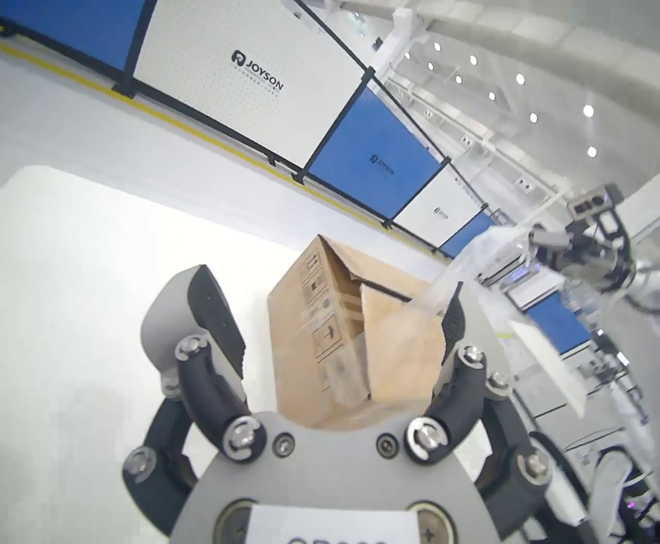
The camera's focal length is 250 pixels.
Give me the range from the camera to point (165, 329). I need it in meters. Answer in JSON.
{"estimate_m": 0.081}
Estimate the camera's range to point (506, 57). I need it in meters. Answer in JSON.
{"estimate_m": 6.222}
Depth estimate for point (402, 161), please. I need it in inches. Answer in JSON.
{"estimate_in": 105.2}
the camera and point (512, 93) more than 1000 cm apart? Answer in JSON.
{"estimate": false}
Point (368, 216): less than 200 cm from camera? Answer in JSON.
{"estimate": false}
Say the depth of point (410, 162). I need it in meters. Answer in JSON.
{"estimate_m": 2.696}
